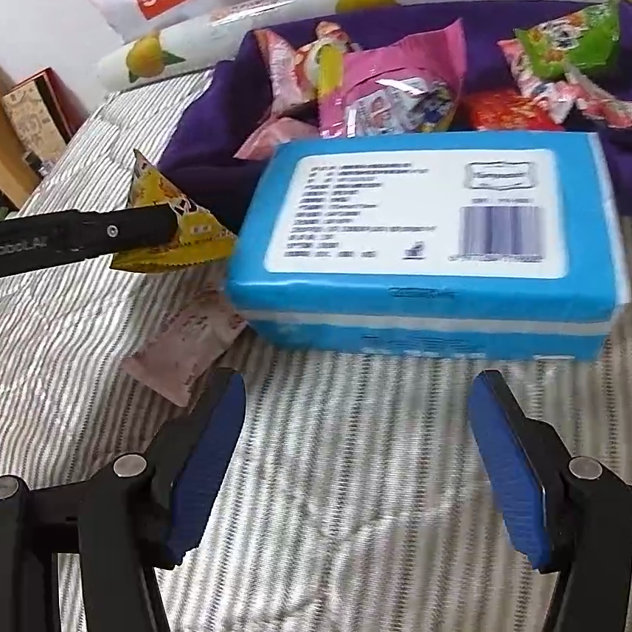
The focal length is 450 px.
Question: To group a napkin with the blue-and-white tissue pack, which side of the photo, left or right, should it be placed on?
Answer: Right

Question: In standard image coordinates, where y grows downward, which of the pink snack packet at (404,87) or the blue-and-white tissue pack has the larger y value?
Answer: The blue-and-white tissue pack

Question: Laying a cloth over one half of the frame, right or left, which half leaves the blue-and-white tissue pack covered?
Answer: Right

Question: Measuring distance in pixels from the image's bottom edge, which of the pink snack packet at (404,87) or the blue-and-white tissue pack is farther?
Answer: The pink snack packet

